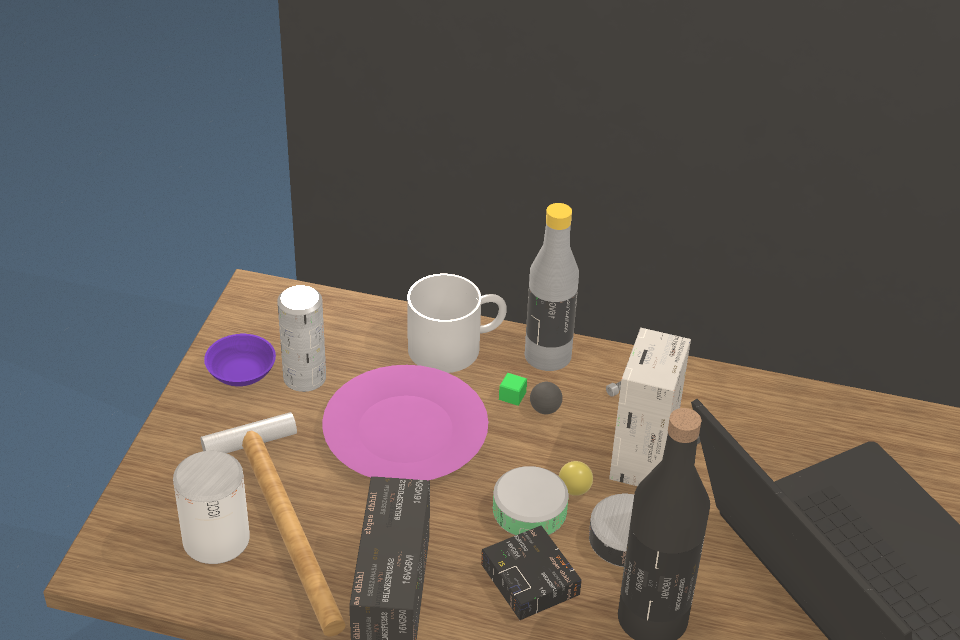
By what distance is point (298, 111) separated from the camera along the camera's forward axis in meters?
2.184

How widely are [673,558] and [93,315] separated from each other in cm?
180.7

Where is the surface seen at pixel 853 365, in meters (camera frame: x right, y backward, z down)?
(0.538, -2.225, 0.066)

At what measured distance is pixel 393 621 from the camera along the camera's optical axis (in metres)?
1.559

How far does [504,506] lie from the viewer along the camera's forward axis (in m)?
1.727

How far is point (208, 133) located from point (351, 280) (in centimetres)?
129.0

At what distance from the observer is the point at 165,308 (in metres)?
3.073

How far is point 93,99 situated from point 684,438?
2.505 meters

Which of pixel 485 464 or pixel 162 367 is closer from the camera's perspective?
pixel 485 464

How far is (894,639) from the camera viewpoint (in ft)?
4.697

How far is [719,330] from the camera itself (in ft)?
7.369

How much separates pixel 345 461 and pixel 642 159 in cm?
61.0

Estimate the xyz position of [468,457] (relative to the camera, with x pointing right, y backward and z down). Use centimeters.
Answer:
(-1.3, -180.8, 16.1)

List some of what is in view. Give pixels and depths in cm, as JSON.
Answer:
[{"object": "bottle", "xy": [665, 538], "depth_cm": 152.0}, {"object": "bowl", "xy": [240, 359], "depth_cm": 194.0}]

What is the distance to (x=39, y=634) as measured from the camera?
8.117ft

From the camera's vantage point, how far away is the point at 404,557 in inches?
62.76

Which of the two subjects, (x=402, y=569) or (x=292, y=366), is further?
(x=292, y=366)

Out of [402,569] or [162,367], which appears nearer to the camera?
[402,569]
